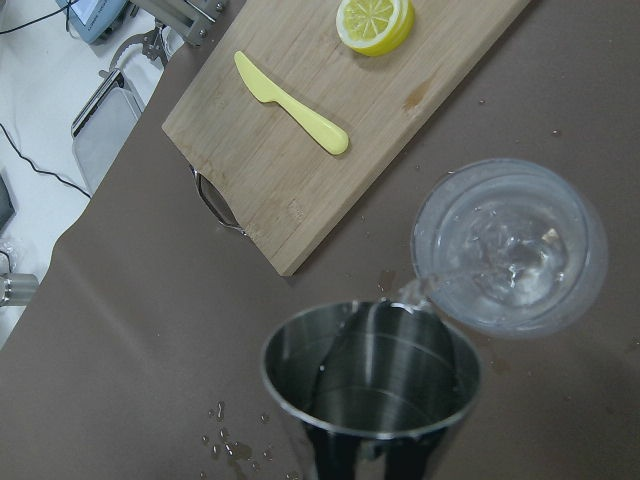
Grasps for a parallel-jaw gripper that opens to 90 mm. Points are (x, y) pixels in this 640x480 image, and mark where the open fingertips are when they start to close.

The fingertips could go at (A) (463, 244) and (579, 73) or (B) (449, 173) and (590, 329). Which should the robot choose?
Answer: B

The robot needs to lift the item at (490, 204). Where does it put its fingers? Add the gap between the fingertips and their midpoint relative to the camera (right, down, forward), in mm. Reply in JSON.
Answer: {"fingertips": [[453, 333], [560, 158]], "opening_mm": 86, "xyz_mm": [78, 3, 197]}

